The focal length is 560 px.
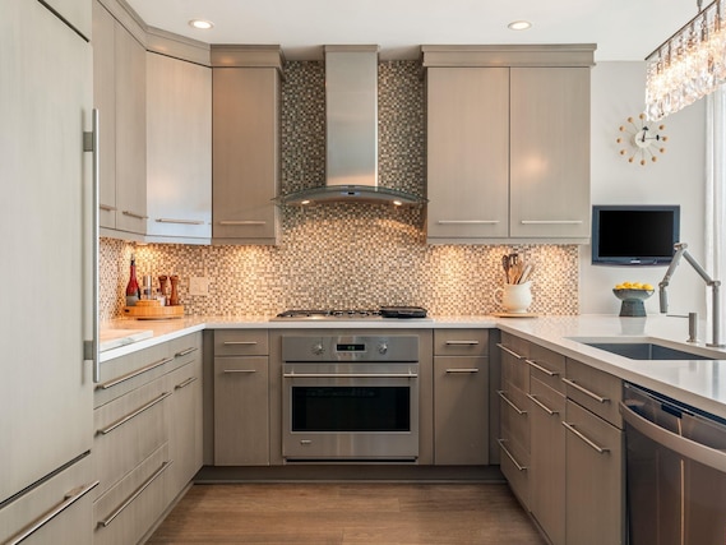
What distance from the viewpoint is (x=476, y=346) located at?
3.14 metres

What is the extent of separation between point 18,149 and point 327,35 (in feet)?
7.87

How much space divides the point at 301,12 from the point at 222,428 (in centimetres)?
228

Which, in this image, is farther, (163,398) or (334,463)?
(334,463)

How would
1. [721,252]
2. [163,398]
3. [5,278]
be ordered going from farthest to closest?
[721,252], [163,398], [5,278]

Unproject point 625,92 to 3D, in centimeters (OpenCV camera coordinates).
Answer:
(172, -117, 366)

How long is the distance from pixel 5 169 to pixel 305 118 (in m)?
2.63

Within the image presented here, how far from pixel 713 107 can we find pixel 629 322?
1.71 m

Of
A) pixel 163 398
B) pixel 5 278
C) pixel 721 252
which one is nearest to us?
pixel 5 278

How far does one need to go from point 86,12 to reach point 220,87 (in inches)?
75.8

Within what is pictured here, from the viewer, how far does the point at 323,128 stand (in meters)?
3.65

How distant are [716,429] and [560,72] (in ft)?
9.04

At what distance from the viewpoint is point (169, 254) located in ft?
12.0

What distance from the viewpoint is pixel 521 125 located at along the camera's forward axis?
339 centimetres

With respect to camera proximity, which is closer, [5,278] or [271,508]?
[5,278]

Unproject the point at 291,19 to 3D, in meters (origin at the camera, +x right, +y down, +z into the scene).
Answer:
(-0.39, -1.37, 3.06)

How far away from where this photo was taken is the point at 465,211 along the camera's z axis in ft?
11.1

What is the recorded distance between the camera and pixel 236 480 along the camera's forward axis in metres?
3.19

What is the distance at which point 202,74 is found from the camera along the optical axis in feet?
11.0

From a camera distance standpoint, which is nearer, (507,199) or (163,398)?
(163,398)

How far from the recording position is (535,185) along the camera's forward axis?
3394 millimetres

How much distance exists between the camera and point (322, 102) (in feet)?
12.0

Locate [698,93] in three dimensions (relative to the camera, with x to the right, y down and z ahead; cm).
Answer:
(133, -71, 222)
